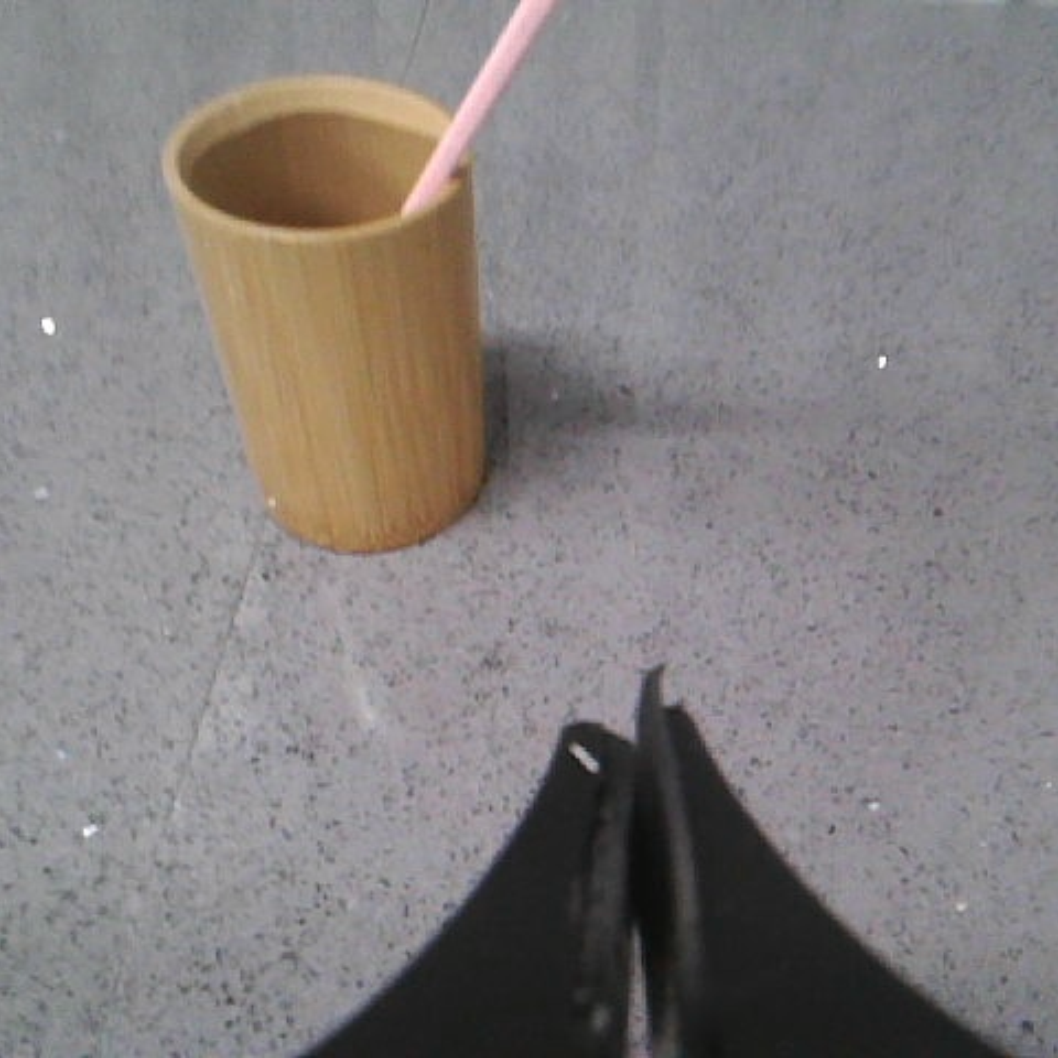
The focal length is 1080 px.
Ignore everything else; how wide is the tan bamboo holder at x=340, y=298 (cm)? Approximately 7.7 centimetres.
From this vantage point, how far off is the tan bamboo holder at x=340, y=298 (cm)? The tan bamboo holder at x=340, y=298 sits about 28.7 centimetres away.
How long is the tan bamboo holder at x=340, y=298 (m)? It's 0.146 metres long.
